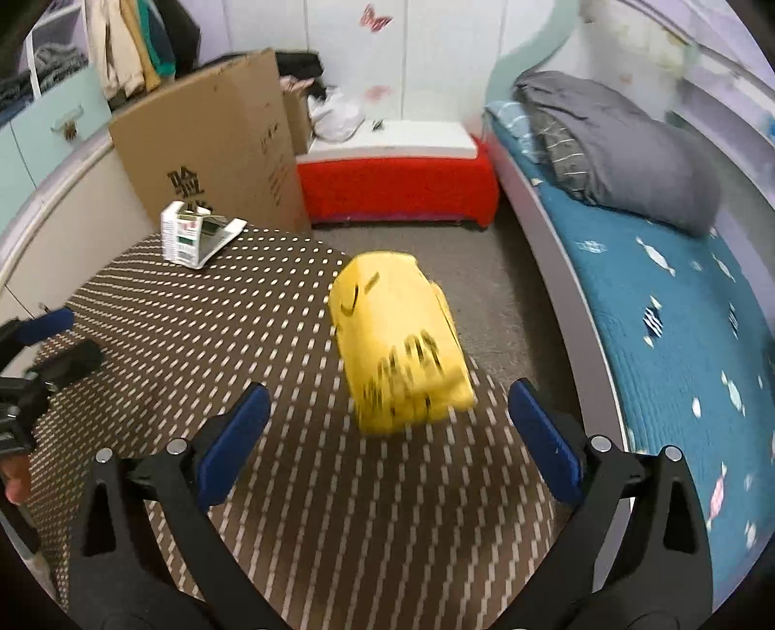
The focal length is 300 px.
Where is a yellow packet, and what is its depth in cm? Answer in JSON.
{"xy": [396, 338], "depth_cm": 14.0}
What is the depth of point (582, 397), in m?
0.55
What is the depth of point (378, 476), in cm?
14.0
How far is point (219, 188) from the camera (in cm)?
67.4
